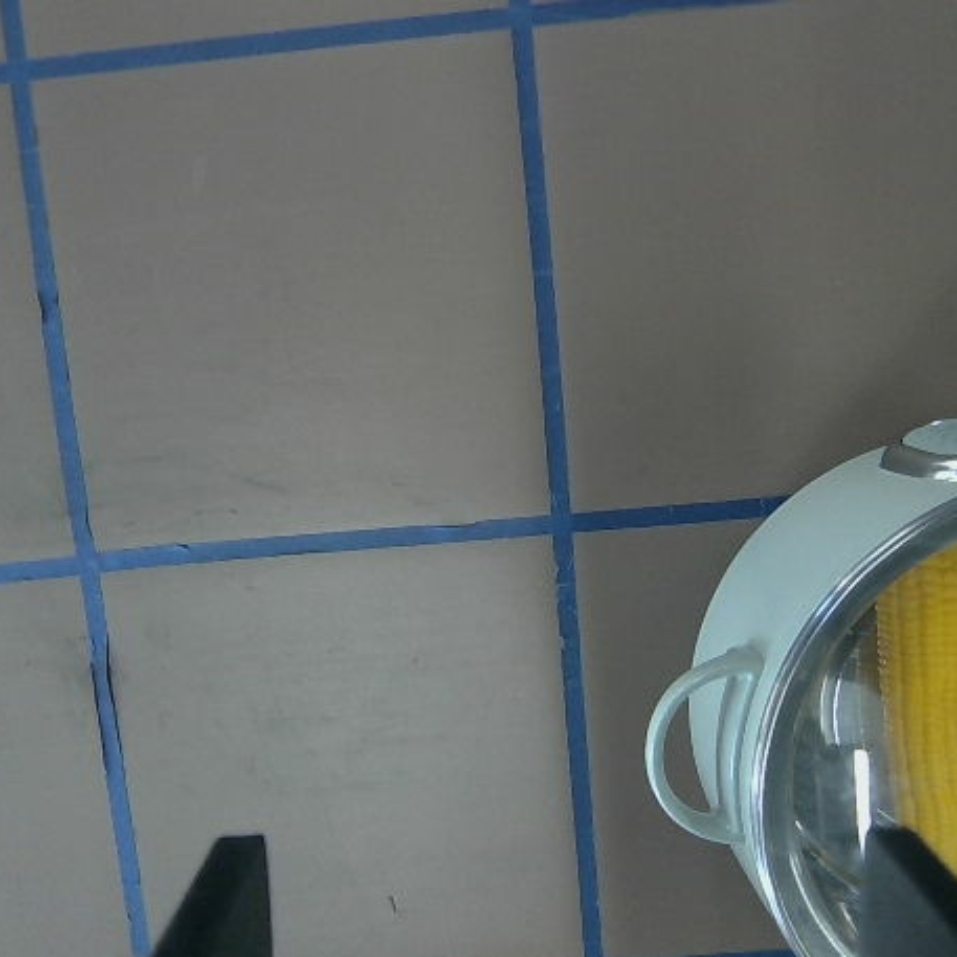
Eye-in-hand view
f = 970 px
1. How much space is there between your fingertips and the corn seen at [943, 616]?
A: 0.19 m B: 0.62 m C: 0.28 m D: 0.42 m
C: 0.28 m
